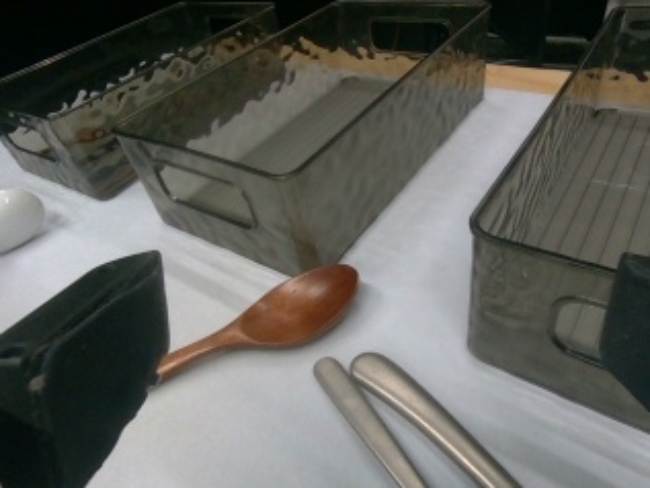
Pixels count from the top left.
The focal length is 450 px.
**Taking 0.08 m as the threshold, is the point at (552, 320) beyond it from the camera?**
Yes.

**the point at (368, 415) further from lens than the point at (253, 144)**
No.

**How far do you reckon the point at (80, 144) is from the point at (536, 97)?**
About 0.370 m.

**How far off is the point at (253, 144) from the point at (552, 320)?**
About 0.295 m.

